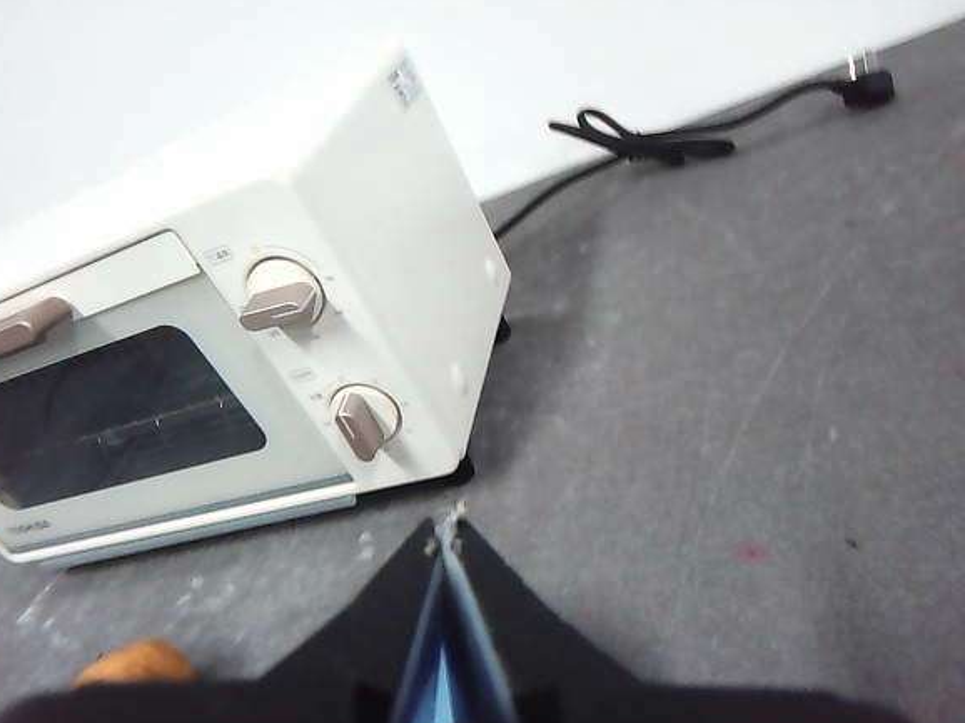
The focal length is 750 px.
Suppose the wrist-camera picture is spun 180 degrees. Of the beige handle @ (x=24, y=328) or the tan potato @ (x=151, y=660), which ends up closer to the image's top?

the tan potato

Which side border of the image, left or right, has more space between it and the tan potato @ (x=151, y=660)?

right

